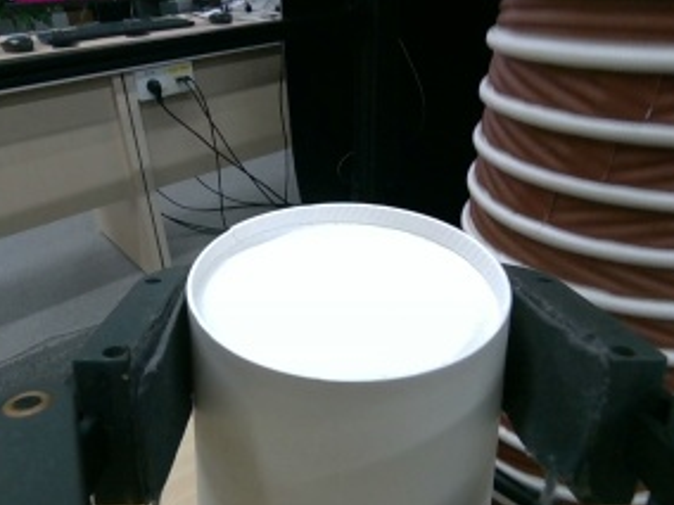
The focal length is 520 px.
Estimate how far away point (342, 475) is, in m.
0.077
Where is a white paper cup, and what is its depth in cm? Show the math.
Position in the image: (347, 295)
Edges: (195, 375), (501, 375)
Span in the image = 501 - 195 = 306 px
True span ≈ 5.0 cm
Distance = focal length * true span / span in the image = 520 * 5.0 / 306 = 8.5 cm
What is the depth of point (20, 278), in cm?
170.2
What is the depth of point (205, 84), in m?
1.447
